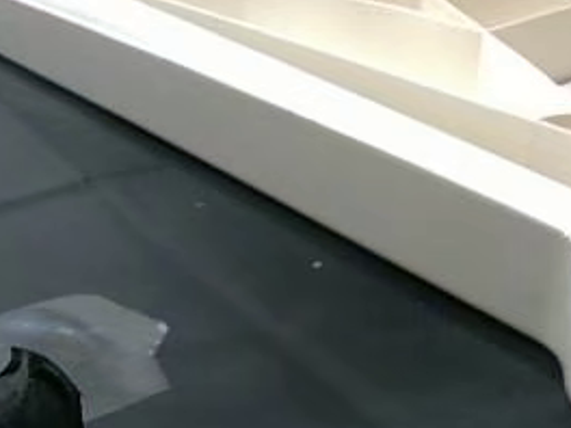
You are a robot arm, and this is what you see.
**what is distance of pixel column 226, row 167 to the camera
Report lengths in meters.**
0.313 metres

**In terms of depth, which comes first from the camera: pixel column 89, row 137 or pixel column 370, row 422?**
Pixel column 370, row 422

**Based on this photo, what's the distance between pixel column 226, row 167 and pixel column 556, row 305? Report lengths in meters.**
0.142 metres

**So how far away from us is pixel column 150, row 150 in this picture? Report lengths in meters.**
0.344 metres

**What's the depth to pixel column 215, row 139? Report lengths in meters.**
0.316 metres

